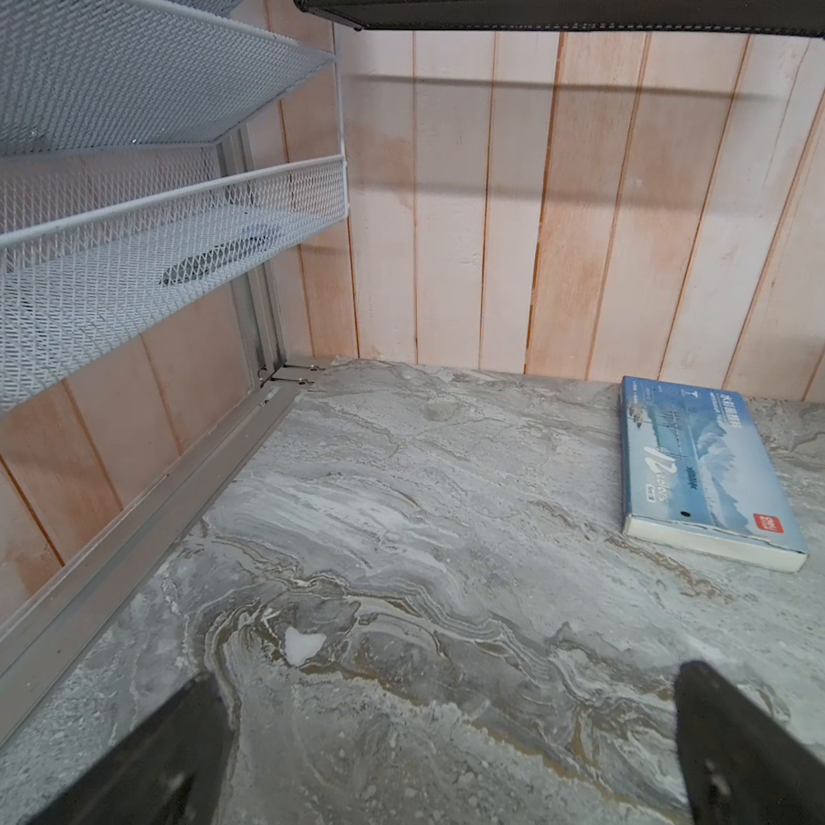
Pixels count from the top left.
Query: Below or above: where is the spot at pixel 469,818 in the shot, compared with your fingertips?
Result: In the shot, the spot at pixel 469,818 is below the fingertips.
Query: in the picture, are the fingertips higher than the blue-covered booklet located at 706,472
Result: No.
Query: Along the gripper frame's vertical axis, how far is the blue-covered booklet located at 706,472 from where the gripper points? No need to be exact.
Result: You'd move 0.08 meters down.
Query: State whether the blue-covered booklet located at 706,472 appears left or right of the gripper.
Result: Pretty sure it's right.
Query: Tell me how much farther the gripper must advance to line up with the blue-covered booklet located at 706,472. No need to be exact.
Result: About 0.20 meters along the axis.
